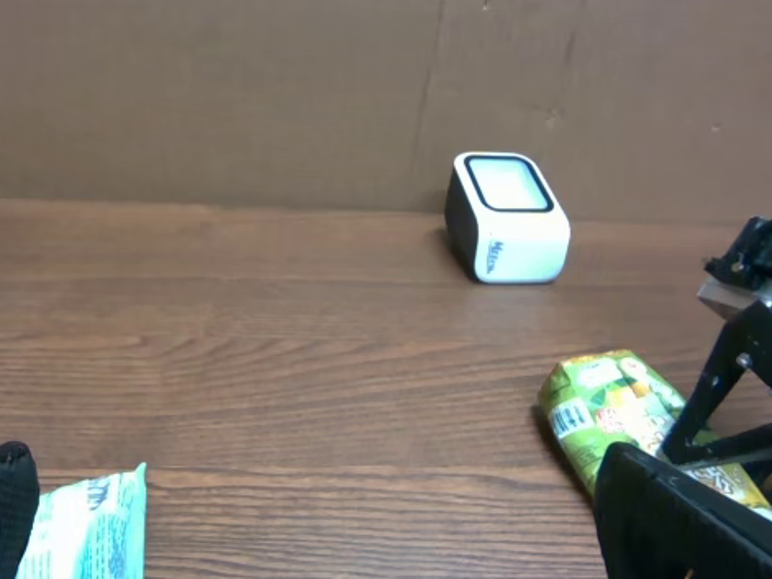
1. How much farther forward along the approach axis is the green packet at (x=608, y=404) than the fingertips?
173 mm.
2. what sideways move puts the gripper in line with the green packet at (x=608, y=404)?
Right 174 mm.
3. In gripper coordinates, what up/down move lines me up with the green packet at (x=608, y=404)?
Down 124 mm.
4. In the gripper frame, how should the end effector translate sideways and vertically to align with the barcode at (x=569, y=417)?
Right 155 mm, down 136 mm.
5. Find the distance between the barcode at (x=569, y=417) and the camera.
312 mm.
